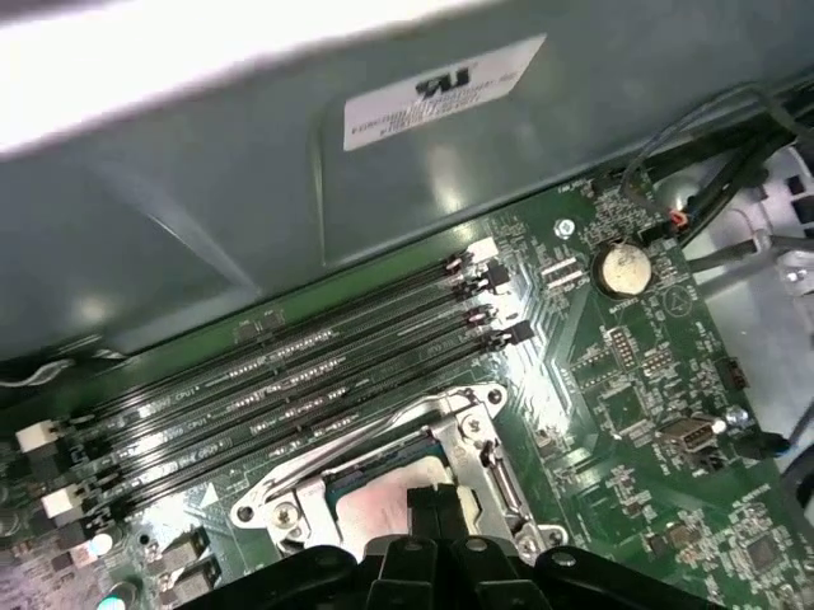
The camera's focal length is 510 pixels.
If a vertical line swept across the image from left to right, which would it hit last: the round coin battery at (622, 268) or the cpu?
[A] the cpu
[B] the round coin battery
B
Which vertical line of a 3x3 composition grid lies closer to the round coin battery at (622, 268): right or left?
[A] right
[B] left
A
